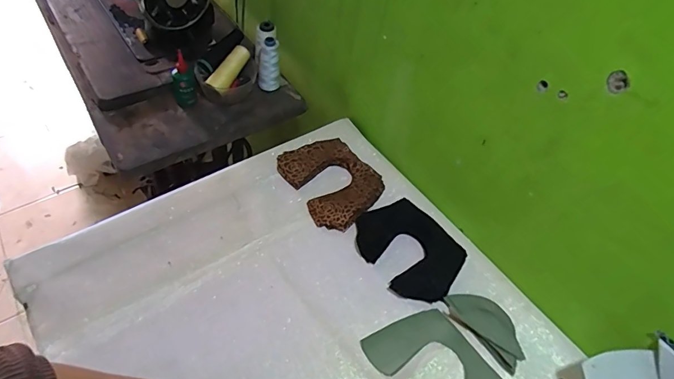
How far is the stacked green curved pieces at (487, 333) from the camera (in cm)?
59.2
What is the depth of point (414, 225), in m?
0.66
